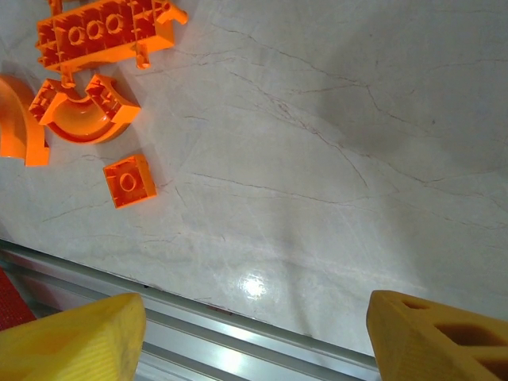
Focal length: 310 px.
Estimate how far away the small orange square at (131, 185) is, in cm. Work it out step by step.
Actual span ≈ 3.2 cm
Edges: (123, 159), (137, 202)
Span in the image = sqrt((137 - 123)^2 + (202 - 159)^2) = 45 px
Distance from the camera = focal length * actual span / span in the image = 310 * 3.2 / 45 = 22.0 cm
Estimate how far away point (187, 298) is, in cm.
23.3
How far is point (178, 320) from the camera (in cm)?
24.1
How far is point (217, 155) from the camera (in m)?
0.21
